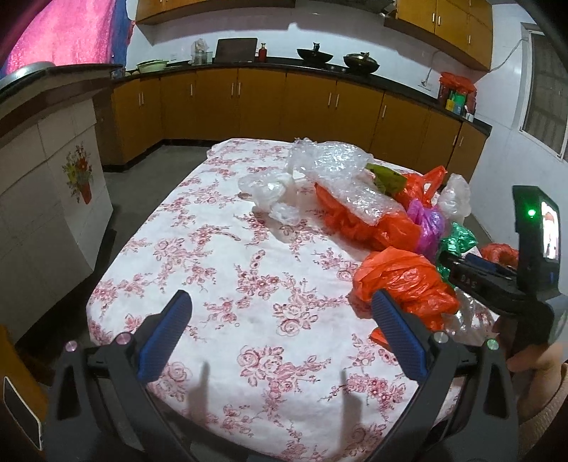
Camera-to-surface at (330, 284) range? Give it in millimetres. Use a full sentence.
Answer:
The distance between the lens and the surface at (330, 284) is 216 mm.
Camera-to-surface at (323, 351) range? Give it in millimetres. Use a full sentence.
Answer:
The distance between the lens and the surface at (323, 351) is 160 mm.
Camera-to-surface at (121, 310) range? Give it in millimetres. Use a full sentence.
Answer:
The distance between the lens and the surface at (121, 310) is 157 mm.
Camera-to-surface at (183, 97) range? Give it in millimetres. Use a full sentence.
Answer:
The distance between the lens and the surface at (183, 97) is 1474 mm.
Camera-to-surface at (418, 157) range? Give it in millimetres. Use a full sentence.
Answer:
The distance between the lens and the surface at (418, 157) is 1560 mm.
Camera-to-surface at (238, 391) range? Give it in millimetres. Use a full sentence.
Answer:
The distance between the lens and the surface at (238, 391) is 129 mm.
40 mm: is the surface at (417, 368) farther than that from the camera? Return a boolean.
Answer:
true
